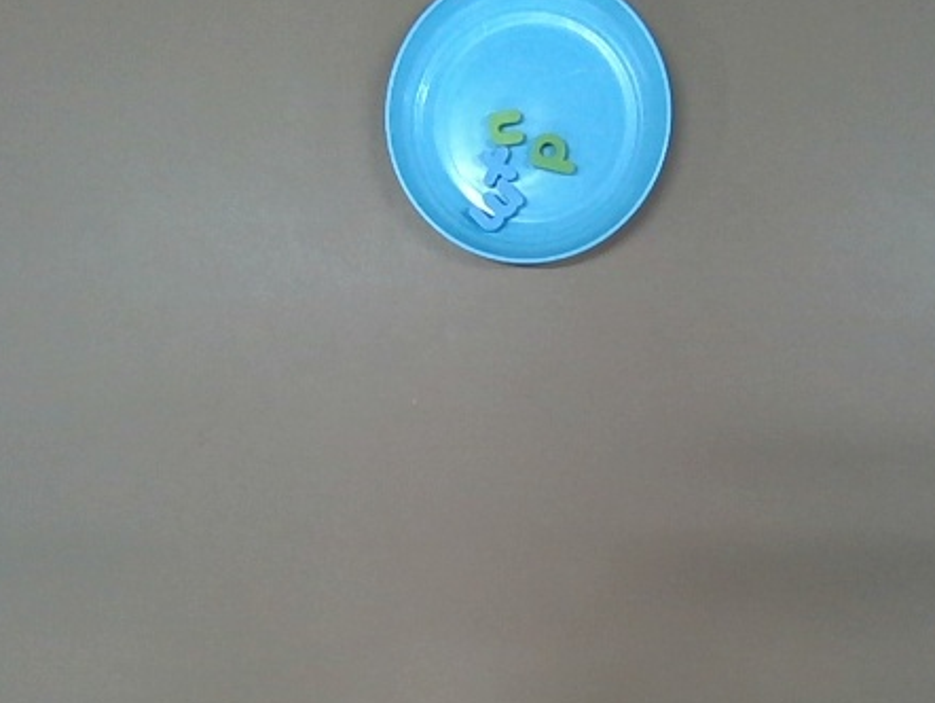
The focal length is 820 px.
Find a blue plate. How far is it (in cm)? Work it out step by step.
Pixel: (529, 96)
Edge pixels: (424, 217), (631, 10)
Size in pixels = sqrt((631 - 424)^2 + (217 - 10)^2) = 293 px
Physical size ≈ 19.8 cm
Depth = focal length * physical size / size in pixels = 820 * 19.8 / 293 = 55.4 cm
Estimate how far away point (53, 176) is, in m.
0.613
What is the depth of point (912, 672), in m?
0.639
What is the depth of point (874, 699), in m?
0.643
